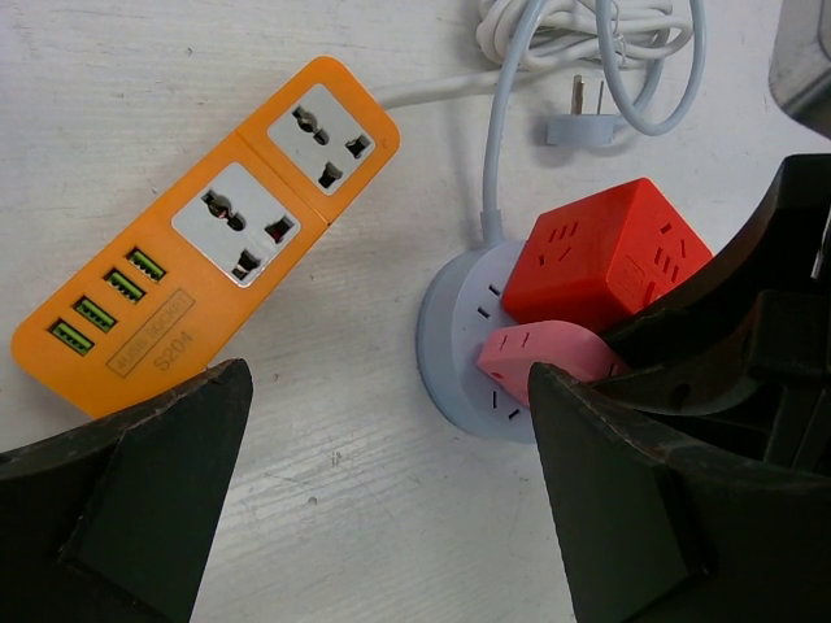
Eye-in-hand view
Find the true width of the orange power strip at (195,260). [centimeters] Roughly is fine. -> 5 centimeters
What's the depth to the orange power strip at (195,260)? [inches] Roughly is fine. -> 7 inches
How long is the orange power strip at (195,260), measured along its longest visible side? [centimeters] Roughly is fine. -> 16 centimeters
